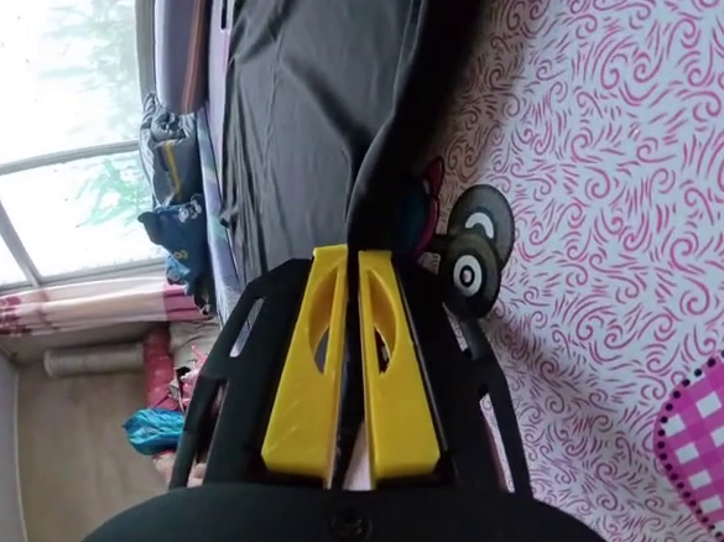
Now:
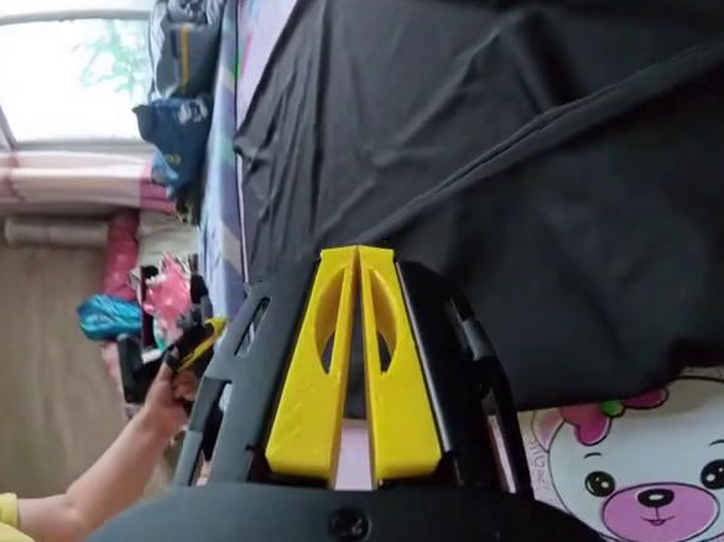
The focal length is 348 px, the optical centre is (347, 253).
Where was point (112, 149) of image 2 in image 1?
[132, 272]
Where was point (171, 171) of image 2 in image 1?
[182, 267]
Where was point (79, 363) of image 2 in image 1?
[135, 478]
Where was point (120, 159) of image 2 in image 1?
[142, 279]
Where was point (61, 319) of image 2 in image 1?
[111, 440]
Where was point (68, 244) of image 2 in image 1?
[108, 368]
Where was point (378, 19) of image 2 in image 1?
[253, 75]
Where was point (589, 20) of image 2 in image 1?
[290, 15]
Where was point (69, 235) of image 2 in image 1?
[107, 360]
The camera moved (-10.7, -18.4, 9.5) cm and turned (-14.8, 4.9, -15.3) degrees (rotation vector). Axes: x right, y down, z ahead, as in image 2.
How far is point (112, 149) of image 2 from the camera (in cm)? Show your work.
Match in image 1: (132, 272)
Lens distortion: too large to triangulate
Depth by eye ≈ 217.0 cm
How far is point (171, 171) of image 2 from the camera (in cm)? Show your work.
Match in image 1: (182, 267)
Lens distortion: too large to triangulate
Depth by eye ≈ 121.3 cm
